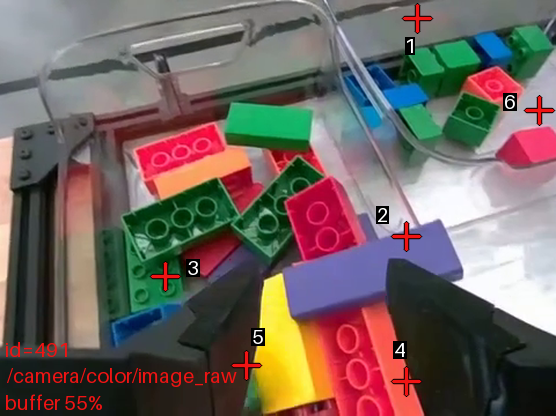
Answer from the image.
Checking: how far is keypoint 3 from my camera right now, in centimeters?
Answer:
Looking through the camera, keypoint 3 is about 23.3 centimeters away.
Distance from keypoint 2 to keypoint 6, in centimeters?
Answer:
The distance of keypoint 6 from keypoint 2 is about 25.5 centimeters.
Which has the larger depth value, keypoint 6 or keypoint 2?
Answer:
Of keypoint 6 and keypoint 2, the more remote from the camera is keypoint 6.
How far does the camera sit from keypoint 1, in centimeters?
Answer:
Keypoint 1 sits 36.6 centimeters from the camera.
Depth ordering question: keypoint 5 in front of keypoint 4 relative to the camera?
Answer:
yep
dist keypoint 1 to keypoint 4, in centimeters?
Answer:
The Euclidean distance from keypoint 1 to keypoint 4 measures 34.0 centimeters.
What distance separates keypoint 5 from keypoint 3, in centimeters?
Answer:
A straight line from keypoint 5 to keypoint 3 would be 15.9 centimeters long.
